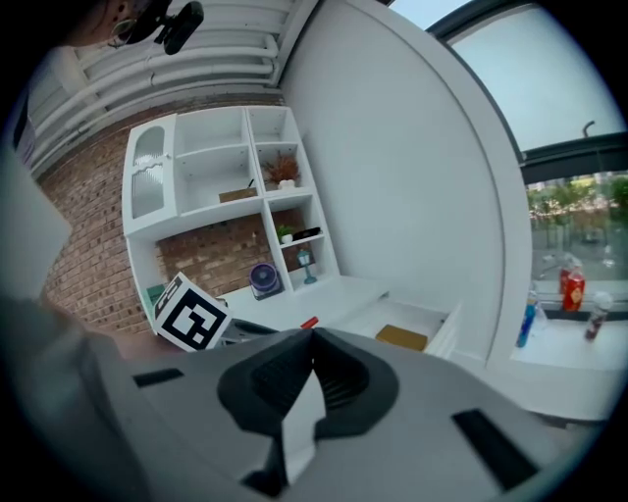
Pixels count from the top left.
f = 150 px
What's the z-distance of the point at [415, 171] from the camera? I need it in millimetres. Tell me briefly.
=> It's about 455 mm away.
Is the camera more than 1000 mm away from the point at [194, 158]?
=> No
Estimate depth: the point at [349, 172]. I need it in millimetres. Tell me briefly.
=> It's about 719 mm away.
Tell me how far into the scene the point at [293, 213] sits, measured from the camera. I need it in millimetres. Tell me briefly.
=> 996 mm, roughly.
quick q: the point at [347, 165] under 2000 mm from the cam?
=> Yes
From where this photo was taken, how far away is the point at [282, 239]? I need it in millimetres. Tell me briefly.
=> Depth: 766 mm.
